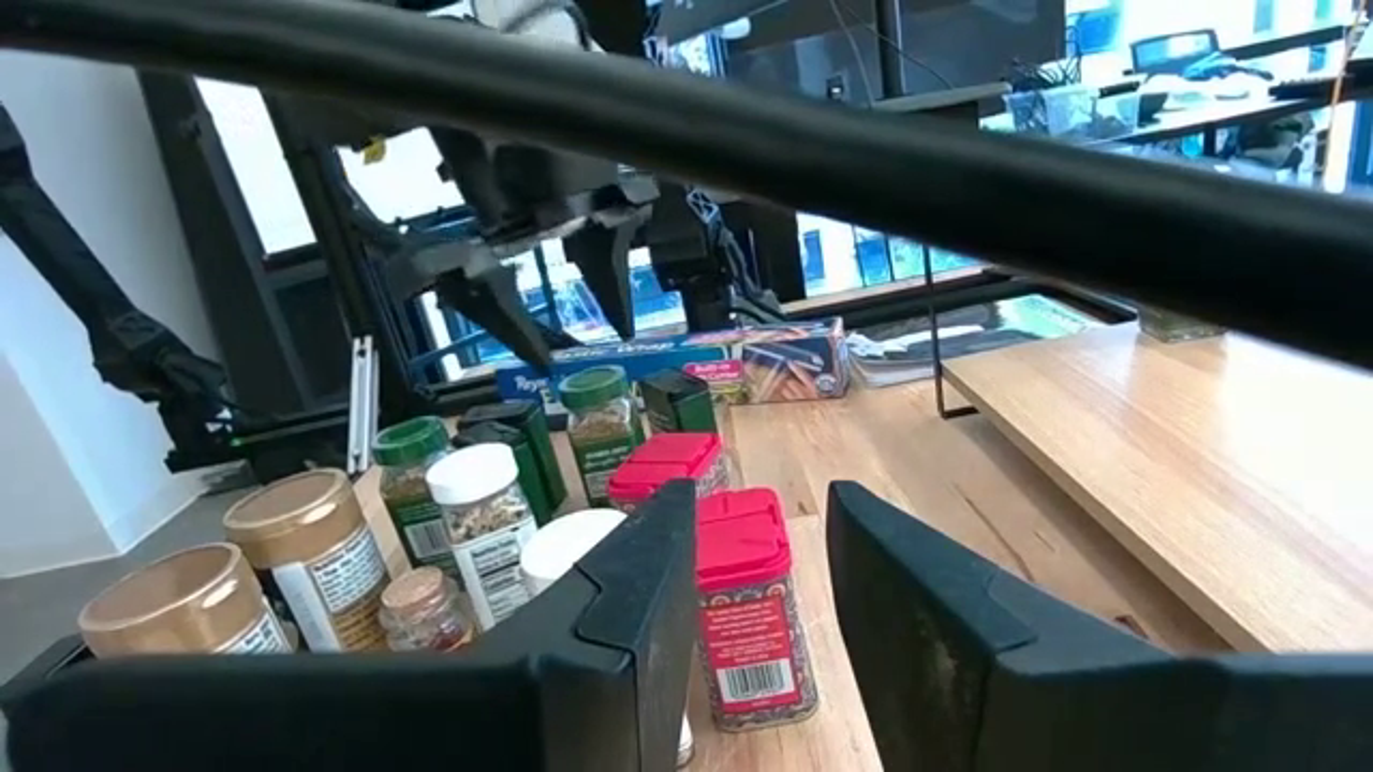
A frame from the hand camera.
<question>If you read the image row by row starting at the top edge, which of the red-lidded jar at column 756, row 657 or the lid at column 475, row 472 comes up first?</question>
<answer>the lid</answer>
<question>Which side of the lid at column 475, row 472, left or right from the camera's view, can a gripper come in from sideways with no risk of bumping the red-lidded jar at column 756, row 657?</question>
<answer>left</answer>
<question>Once the image is turned upside down by a half-turn rotation, is the lid at column 475, row 472 on the right or left of the red-lidded jar at column 756, row 657?</question>
<answer>right</answer>
